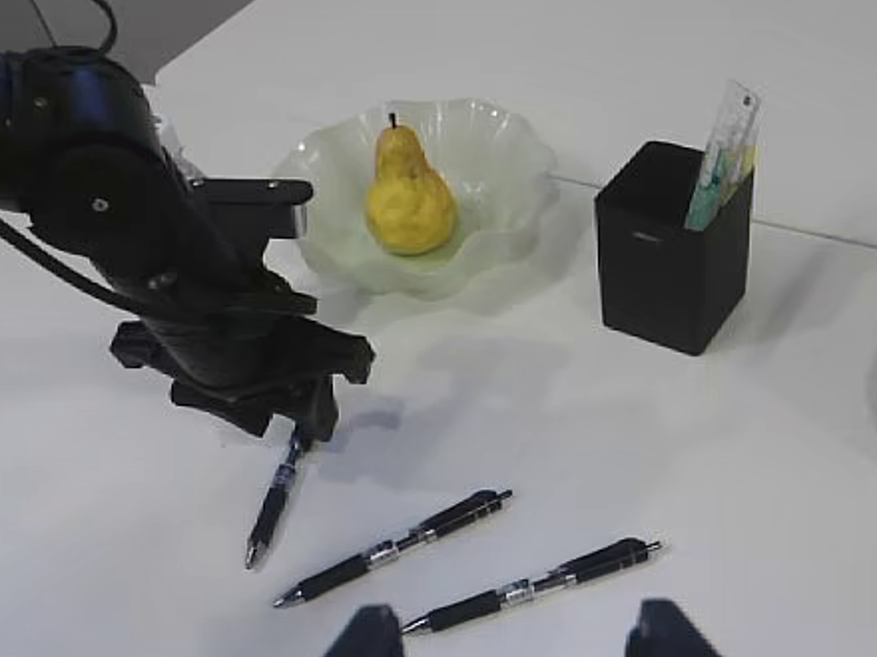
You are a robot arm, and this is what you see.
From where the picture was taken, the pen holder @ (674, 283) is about 60cm away.
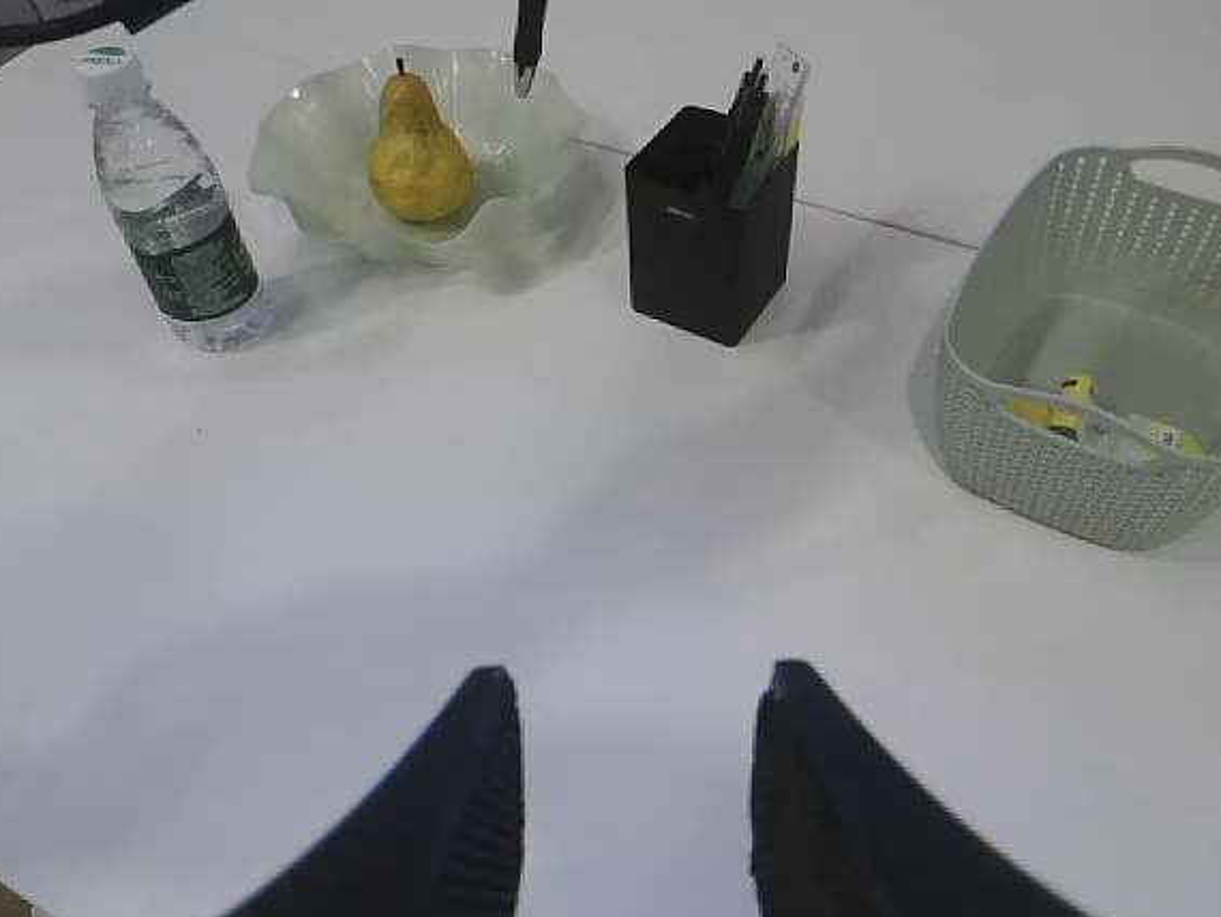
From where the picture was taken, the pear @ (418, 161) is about 68cm away.
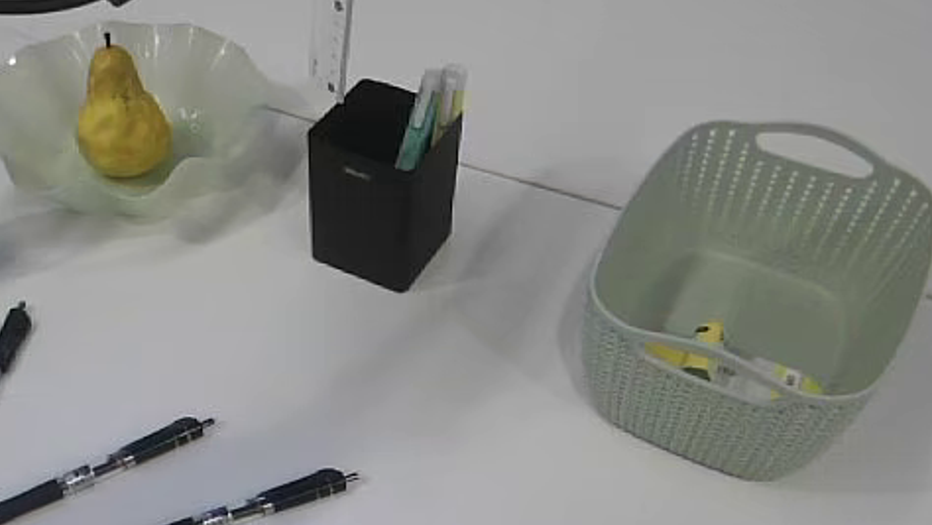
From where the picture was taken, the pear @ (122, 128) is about 69cm away.
